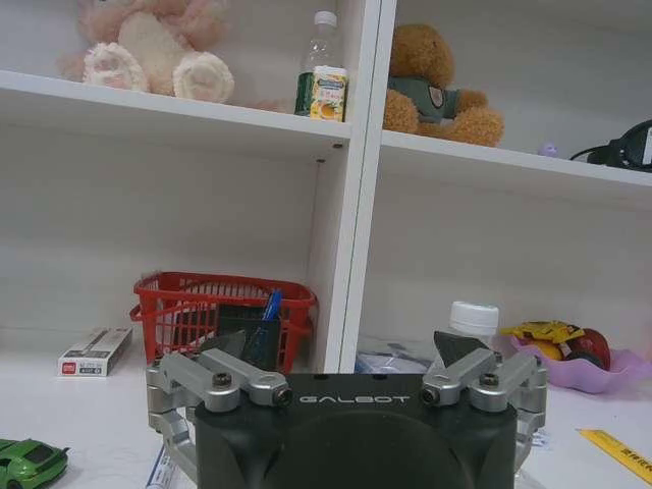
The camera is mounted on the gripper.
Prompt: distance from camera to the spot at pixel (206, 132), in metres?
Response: 0.527

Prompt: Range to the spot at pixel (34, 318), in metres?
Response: 0.645

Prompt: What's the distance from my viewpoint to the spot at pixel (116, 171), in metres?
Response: 0.648

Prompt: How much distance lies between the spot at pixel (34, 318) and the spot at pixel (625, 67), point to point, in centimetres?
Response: 118.7

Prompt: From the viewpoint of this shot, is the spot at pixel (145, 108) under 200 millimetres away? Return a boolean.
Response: false

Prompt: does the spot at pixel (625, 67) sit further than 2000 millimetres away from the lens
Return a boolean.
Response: false

